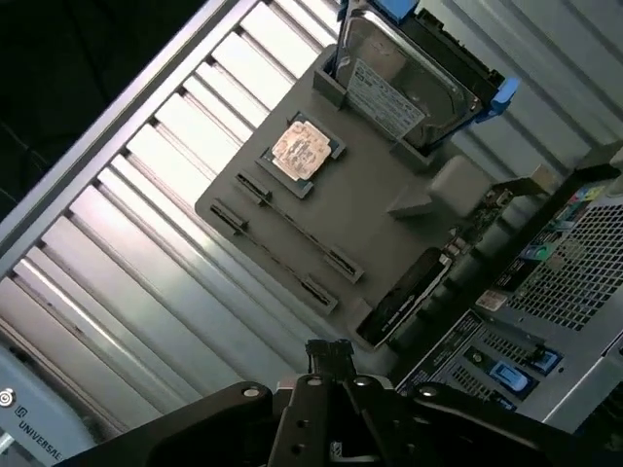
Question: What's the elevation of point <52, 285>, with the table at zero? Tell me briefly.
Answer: Relative to the table, the height of point <52, 285> is 0.0 cm.

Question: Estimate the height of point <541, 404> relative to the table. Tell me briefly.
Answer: Point <541, 404> is 15.9 cm above the table.

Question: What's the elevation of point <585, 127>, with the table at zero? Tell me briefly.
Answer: Point <585, 127> is 0.0 cm above the table.

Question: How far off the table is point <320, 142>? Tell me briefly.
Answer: Point <320, 142> is 2.1 cm above the table.

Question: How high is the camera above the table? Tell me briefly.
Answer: The lens's height over the table is 36.9 cm.

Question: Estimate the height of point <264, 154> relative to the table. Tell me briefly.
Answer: Relative to the table, the height of point <264, 154> is 1.8 cm.

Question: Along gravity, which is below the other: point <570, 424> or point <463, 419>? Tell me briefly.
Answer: Of point <570, 424> and point <463, 419>, point <570, 424> is lower.

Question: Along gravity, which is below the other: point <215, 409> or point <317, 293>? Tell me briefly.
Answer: The one that's lower is point <317, 293>.

